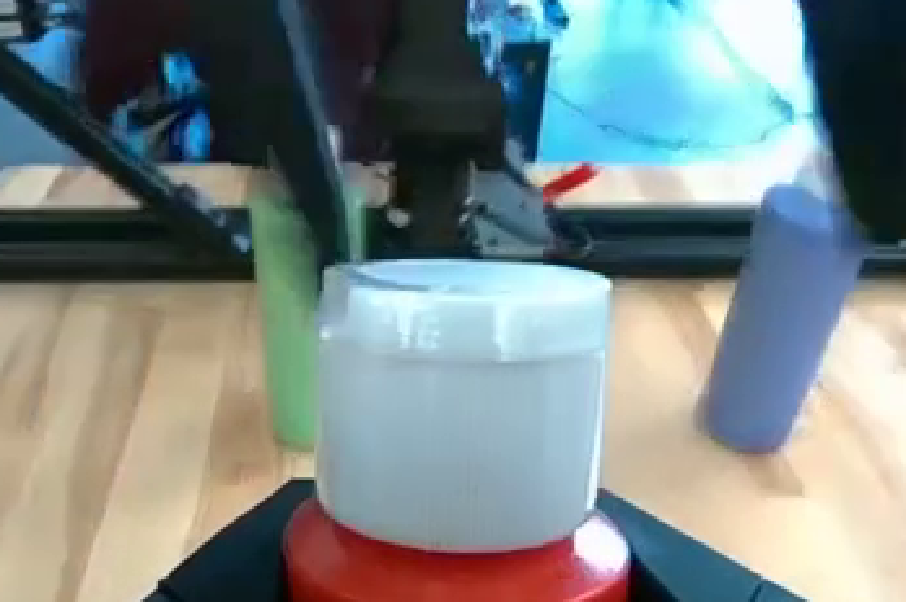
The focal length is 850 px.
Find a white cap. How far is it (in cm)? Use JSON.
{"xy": [460, 341], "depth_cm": 6.9}
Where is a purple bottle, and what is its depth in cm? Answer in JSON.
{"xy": [800, 271], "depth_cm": 38.7}
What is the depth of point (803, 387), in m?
0.43
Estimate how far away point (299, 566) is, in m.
0.08
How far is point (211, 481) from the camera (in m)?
0.43
